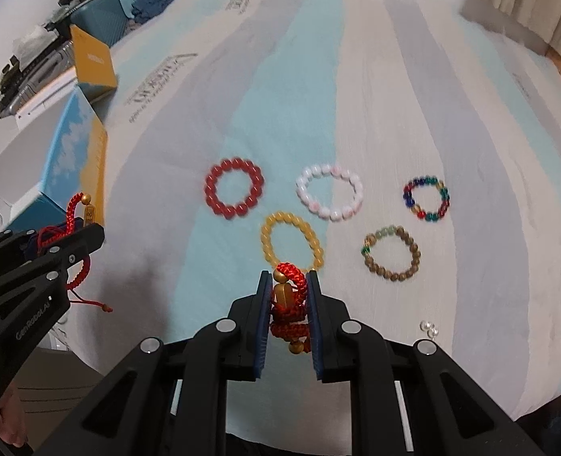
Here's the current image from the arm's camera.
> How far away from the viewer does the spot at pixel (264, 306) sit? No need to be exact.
9 centimetres
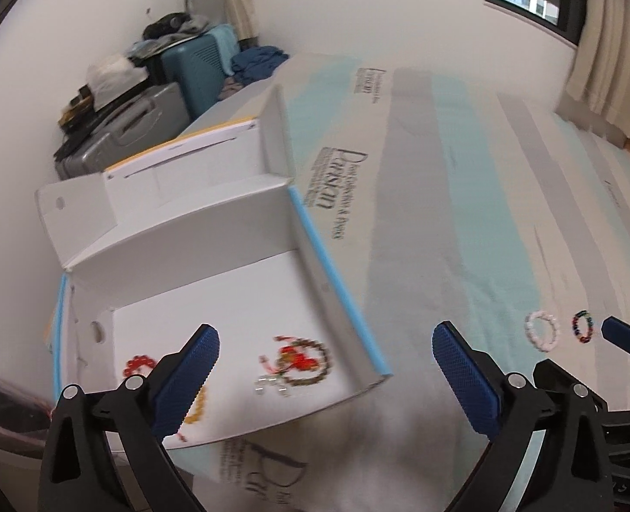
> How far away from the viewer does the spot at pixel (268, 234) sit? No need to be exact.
35 centimetres
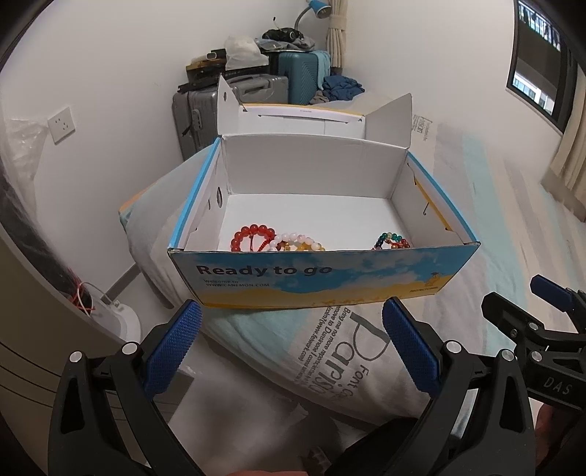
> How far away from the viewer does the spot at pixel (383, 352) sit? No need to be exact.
25 centimetres
